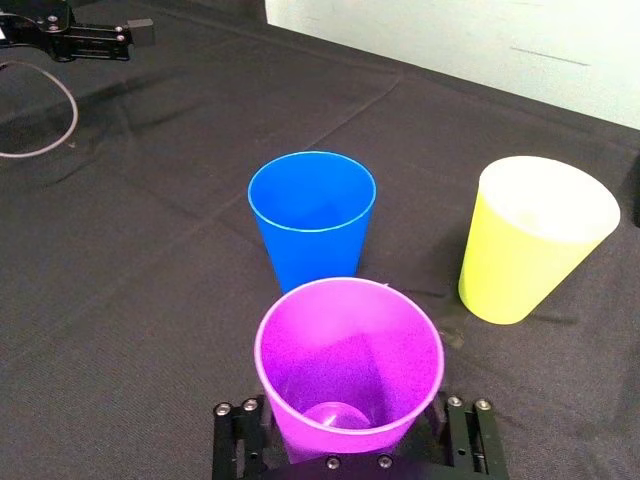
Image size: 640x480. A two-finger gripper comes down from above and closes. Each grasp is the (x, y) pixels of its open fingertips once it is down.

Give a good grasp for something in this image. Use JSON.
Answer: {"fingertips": [[450, 206], [612, 272]]}

